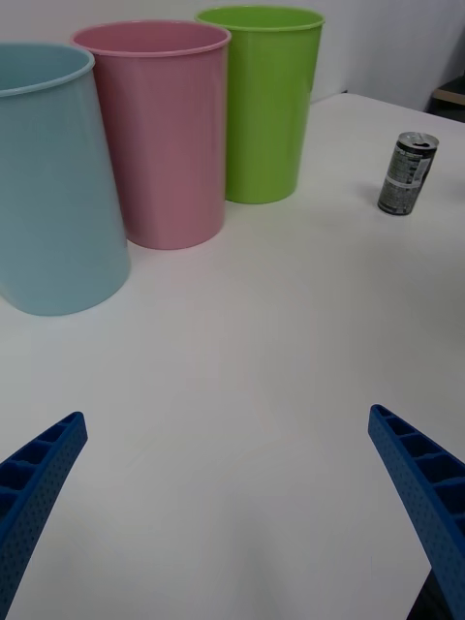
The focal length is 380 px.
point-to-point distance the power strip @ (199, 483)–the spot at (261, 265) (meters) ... power strip not visible
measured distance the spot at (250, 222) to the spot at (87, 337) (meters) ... 0.272
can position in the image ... (407, 171)
